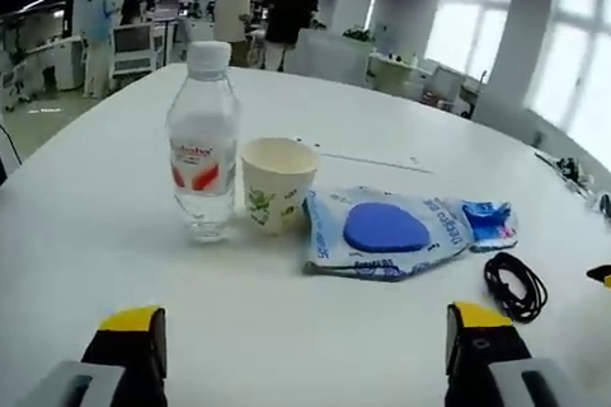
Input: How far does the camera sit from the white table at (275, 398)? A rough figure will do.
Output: The z-distance from the camera to the white table is 14 cm.
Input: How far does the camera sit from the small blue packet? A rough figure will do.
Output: The z-distance from the camera to the small blue packet is 34 cm.
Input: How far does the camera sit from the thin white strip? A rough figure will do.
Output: The z-distance from the camera to the thin white strip is 45 cm.
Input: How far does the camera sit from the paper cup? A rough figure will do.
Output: The z-distance from the camera to the paper cup is 23 cm.
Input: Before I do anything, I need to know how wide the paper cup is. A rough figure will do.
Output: The width across the paper cup works out to 6 cm.
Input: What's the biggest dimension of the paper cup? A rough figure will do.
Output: The longest measurement of the paper cup is around 10 cm.
